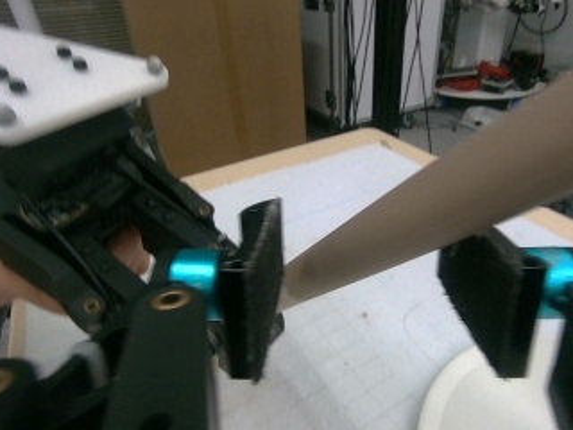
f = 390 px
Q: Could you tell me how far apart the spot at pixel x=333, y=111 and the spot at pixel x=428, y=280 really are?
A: 1.995 meters
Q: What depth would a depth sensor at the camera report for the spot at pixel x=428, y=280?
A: 0.362 meters
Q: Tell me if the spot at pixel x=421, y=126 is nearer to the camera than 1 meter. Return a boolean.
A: false
